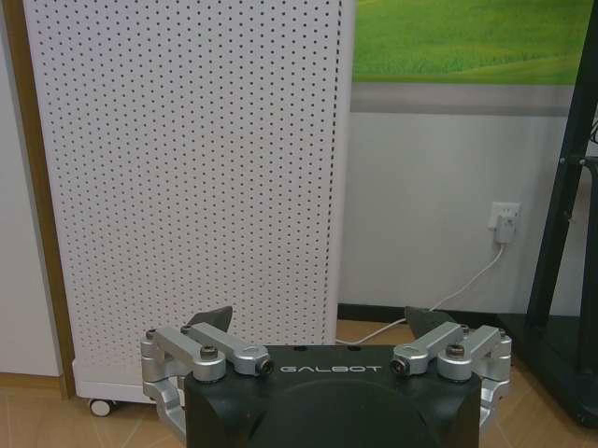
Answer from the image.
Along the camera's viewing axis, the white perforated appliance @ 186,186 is 0.660 metres out.
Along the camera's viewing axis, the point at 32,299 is 0.781 metres out.
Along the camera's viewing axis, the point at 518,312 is 1.220 metres out.
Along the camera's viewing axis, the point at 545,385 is 0.965 metres out.
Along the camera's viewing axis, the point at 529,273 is 1.183 metres out.
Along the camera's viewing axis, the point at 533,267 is 1.177 metres out.
